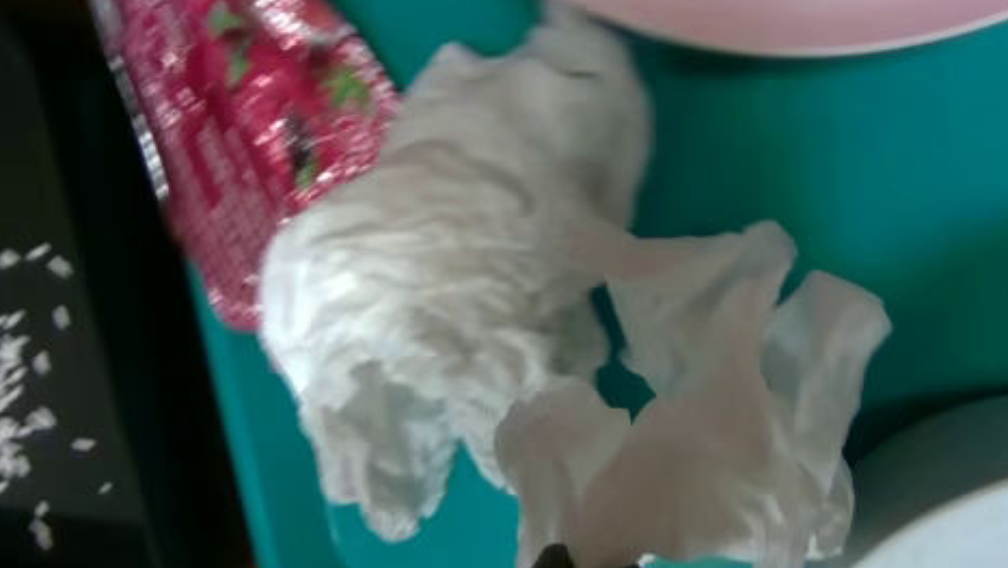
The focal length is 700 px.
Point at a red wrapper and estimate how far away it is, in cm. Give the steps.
Pixel: (257, 93)
Endpoints: (142, 145), (373, 60)
Span in the image = sqrt((373 - 142)^2 + (145 - 60)^2) = 246 px
Real span ≈ 5.0 cm
Depth = focal length * real span / span in the image = 700 * 5.0 / 246 = 14.2 cm
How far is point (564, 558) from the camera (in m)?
0.087
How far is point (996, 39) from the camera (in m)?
0.133
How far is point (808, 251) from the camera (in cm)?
15.3
